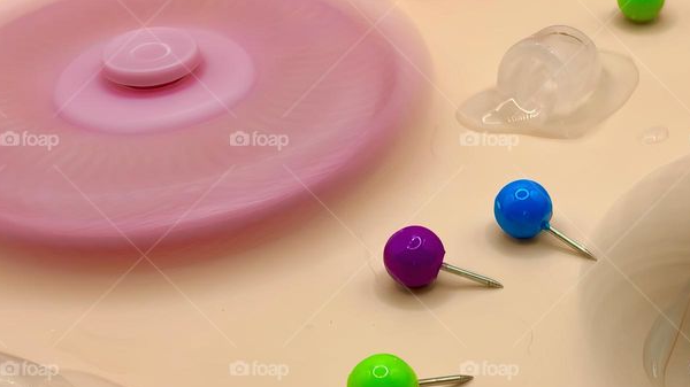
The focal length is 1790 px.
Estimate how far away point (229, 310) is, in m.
0.230
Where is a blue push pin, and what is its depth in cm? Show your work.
Position in the image: (529, 213)
Edges: (498, 191), (596, 260)
Apparent size = sqrt((596 - 498)^2 + (260 - 191)^2) = 120 px
Real size: about 1.6 cm
Depth = focal length * real size / apparent size = 1790 * 1.6 / 120 = 23.9 cm
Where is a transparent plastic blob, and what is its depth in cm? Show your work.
Position in the image: (553, 87)
Edges: (457, 113), (634, 64)
Apparent size = sqrt((634 - 457)^2 + (113 - 64)^2) = 184 px
Real size: about 2.7 cm
Depth = focal length * real size / apparent size = 1790 * 2.7 / 184 = 26.3 cm
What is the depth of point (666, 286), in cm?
22.5
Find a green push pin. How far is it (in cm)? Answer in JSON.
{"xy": [389, 386], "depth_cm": 20.7}
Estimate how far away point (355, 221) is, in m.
0.244
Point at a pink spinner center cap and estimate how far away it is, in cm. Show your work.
Position in the image: (150, 56)
Edges: (102, 63), (198, 51)
Apparent size = sqrt((198 - 102)^2 + (63 - 51)^2) = 97 px
Real size: about 1.4 cm
Depth = focal length * real size / apparent size = 1790 * 1.4 / 97 = 25.8 cm
